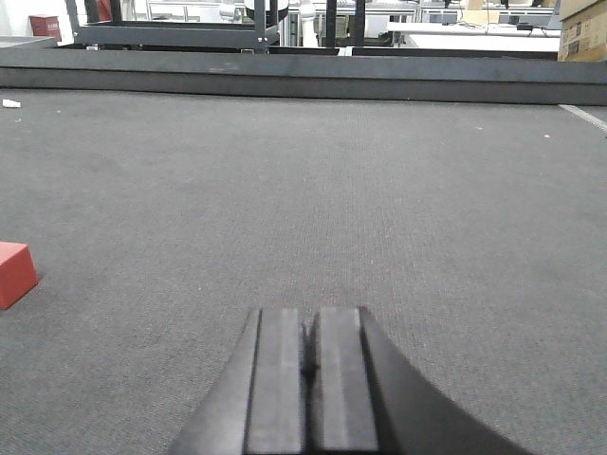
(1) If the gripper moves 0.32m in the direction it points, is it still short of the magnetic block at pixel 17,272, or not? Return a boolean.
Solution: false
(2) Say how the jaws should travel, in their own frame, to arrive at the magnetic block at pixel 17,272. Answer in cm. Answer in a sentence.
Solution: The fingertips will meet the magnetic block at pixel 17,272 after a gripper-frame move of 20.6cm left, 9.4cm down and 20.5cm forward.
